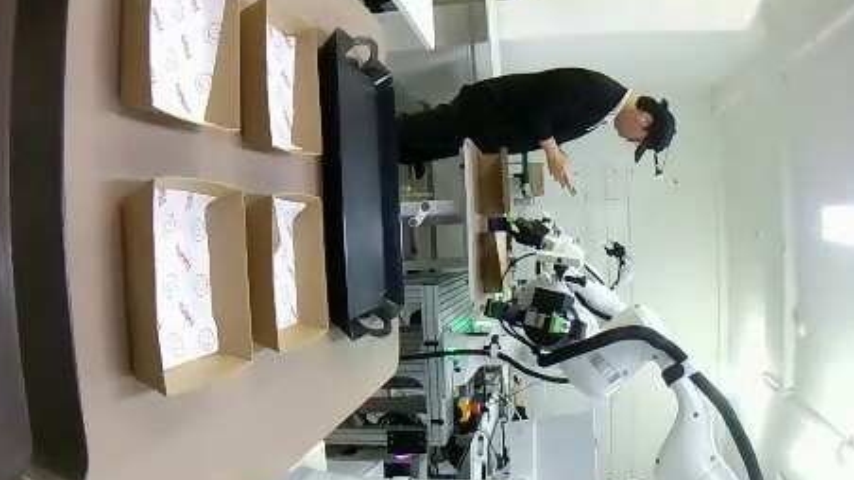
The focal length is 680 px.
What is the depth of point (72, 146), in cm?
37.1
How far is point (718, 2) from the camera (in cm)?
385.1
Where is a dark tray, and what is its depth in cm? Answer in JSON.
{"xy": [367, 288], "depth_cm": 95.8}
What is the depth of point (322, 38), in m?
0.804
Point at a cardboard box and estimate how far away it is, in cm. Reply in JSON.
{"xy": [261, 14], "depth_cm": 57.6}
